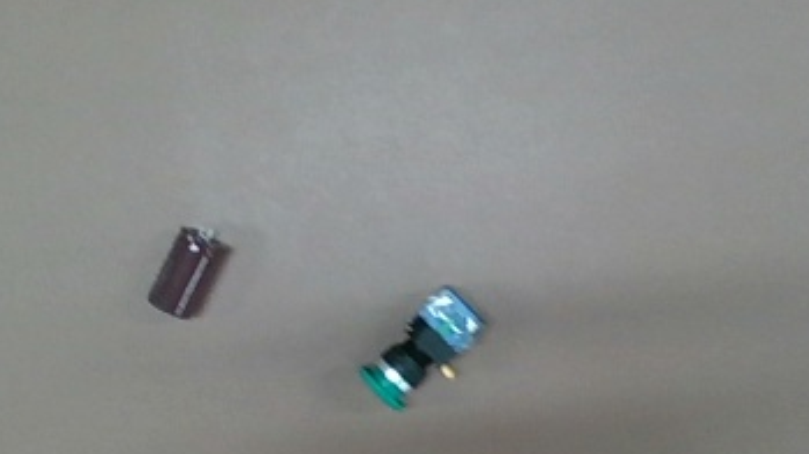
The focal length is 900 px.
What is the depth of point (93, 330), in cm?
57.6
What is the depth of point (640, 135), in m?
0.55
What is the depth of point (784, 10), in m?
0.54
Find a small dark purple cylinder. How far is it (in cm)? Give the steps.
Location: (195, 258)
Edge pixels: (168, 314), (209, 233)
Size in the image = √((209 - 168)² + (314 - 233)²) = 91 px
Physical size ≈ 5.6 cm
Distance = focal length · physical size / size in the image = 900 · 5.6 / 91 = 55.4 cm
